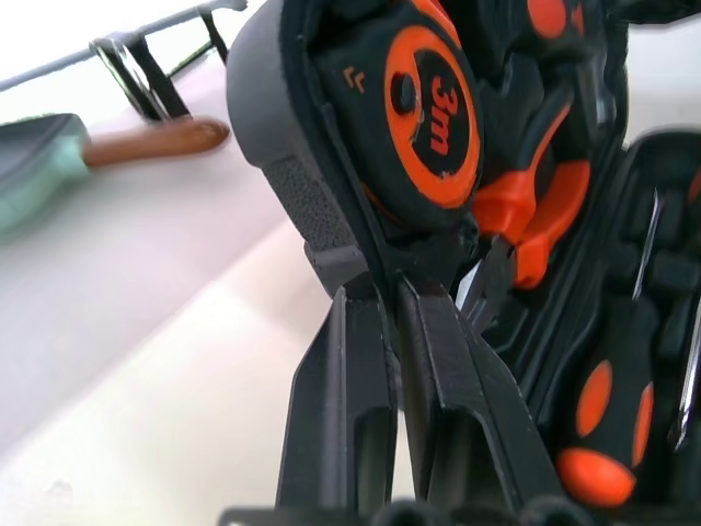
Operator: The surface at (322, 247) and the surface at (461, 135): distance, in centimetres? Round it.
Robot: 5
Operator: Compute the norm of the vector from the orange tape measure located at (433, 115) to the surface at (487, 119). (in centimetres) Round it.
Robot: 4
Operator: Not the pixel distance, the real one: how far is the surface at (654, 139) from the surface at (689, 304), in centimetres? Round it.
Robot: 10
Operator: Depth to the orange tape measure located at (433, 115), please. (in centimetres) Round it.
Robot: 10
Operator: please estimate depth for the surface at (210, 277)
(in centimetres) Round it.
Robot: 26
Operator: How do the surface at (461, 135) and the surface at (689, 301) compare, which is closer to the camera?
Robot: surface at (461, 135)
